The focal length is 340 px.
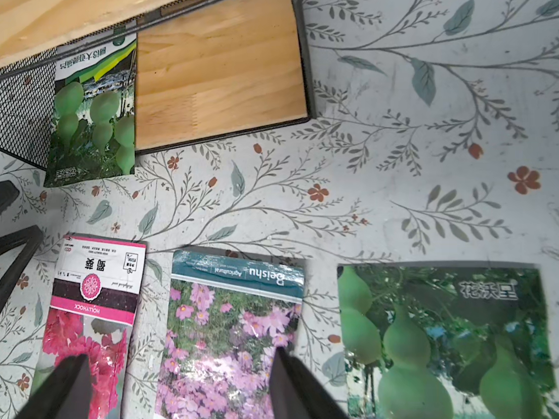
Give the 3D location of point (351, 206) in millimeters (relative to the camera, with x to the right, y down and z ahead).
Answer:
(51, -4, 295)

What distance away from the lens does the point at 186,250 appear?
303 millimetres

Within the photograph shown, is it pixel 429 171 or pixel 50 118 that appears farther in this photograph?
pixel 50 118

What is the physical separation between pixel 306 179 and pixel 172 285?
147mm

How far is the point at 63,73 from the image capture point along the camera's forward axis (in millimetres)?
354

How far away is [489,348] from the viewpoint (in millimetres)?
264

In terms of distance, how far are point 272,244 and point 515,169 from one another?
171mm

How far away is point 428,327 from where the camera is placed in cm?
27.1

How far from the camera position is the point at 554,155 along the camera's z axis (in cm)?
28.2

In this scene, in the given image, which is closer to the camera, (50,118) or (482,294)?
(482,294)

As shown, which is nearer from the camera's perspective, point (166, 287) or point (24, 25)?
point (24, 25)

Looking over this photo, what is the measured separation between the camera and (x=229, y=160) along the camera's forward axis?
1.047ft

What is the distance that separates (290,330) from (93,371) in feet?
0.622

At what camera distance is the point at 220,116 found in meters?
0.314

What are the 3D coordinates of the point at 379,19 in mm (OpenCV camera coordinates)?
(82, -155, 319)

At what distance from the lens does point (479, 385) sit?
262mm

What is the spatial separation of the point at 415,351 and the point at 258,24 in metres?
0.278

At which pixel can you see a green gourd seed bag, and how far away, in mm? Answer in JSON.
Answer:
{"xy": [93, 113], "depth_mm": 336}
